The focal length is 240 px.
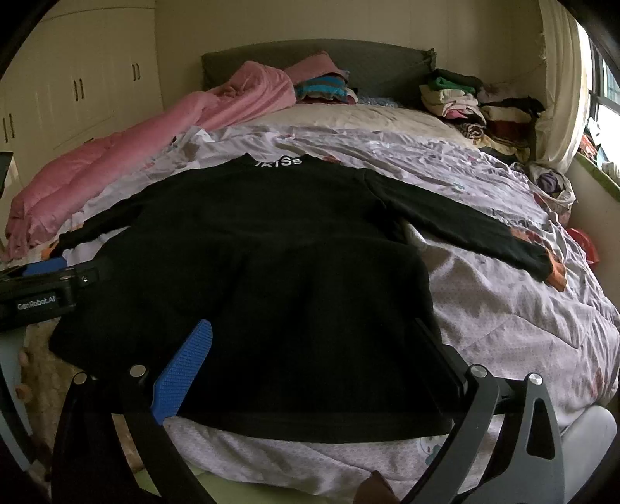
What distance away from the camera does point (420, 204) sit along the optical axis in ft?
1.093

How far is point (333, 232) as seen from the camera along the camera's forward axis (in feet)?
0.924

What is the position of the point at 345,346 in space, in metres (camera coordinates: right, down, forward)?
(0.029, 0.071, 0.172)

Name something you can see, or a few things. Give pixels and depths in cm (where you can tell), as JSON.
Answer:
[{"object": "wardrobe", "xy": [78, 85]}, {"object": "lilac quilt", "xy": [504, 302], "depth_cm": 18.3}]

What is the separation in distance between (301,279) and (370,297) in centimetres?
6.4

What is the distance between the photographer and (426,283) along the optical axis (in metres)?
0.205

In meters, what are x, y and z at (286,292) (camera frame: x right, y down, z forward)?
(-0.019, 0.033, 0.203)

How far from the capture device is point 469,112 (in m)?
1.138

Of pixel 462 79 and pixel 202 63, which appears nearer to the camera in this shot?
pixel 462 79

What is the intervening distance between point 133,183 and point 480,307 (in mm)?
711

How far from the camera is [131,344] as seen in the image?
167 mm

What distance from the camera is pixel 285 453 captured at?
4.88 inches

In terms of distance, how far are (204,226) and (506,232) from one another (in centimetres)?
45.1

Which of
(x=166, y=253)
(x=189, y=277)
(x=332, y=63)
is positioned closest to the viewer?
(x=189, y=277)

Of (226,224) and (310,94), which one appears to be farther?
(310,94)

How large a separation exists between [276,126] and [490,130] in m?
1.522

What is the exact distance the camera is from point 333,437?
0.127m

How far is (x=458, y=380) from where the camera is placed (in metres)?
0.061
